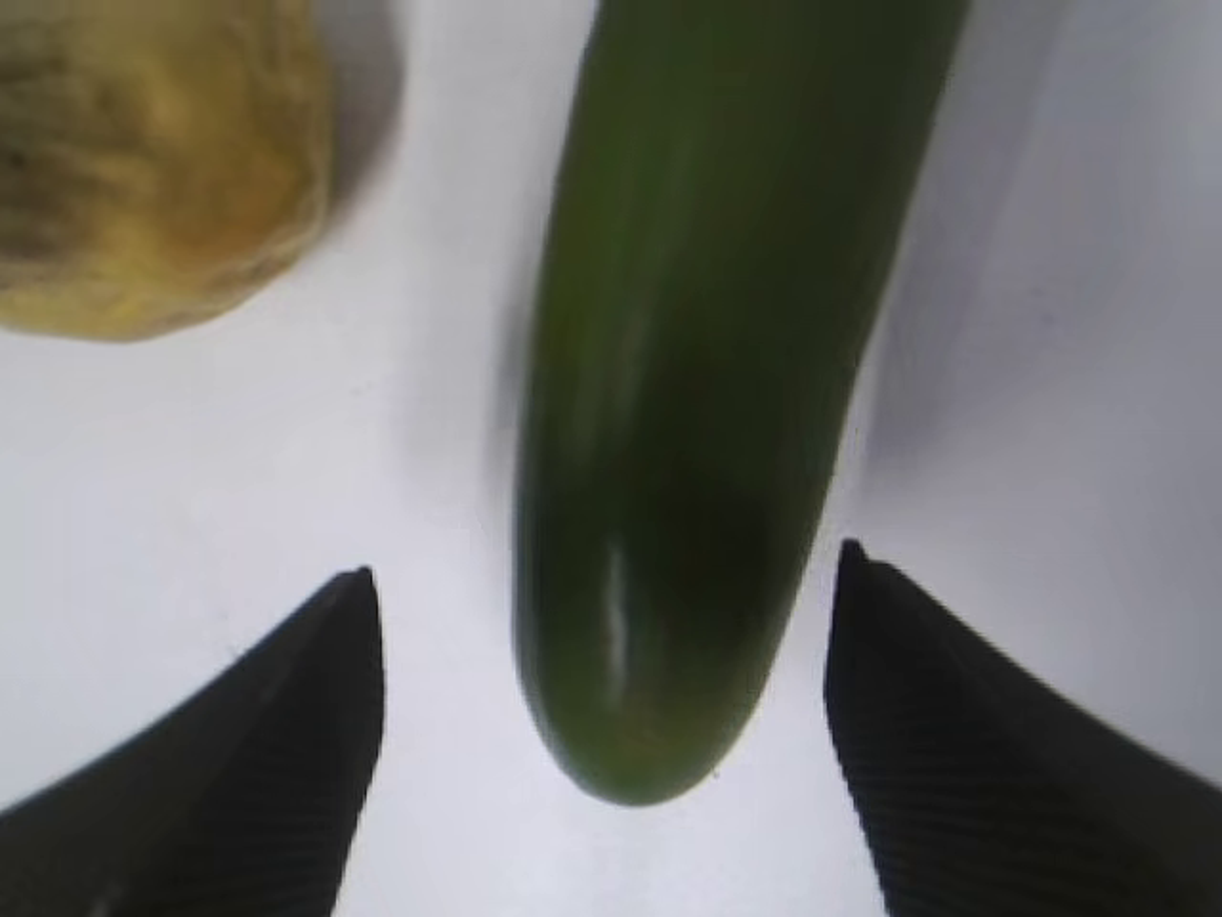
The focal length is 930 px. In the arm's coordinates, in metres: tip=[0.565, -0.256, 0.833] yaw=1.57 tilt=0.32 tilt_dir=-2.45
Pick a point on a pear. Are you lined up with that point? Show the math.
Pear: pixel (144, 161)
Where the gripper would land: (607, 618)
Offset right in the picture ≈ -0.054 m
Offset up in the picture ≈ 0.058 m
Picture right, in the arm's axes = (cos(yaw), sin(yaw)) = (cos(1.57), sin(1.57)) = (0.001, 1.000)
Picture up, in the arm's axes = (-sin(yaw), cos(yaw)) = (-1.000, 0.001)
Move = offset right * picture right + offset up * picture up = -0.054 * (0.001, 1.000) + 0.058 * (-1.000, 0.001) = (-0.058, -0.054) m
Target = tip + move = (0.565, -0.256) + (-0.058, -0.054) = (0.507, -0.310) m
Length of the move = sqrt((-0.058)^2 + (-0.054)^2) = 0.079 m
Lined up (within 0.02 m)? 0.079 >= 0.02, so no
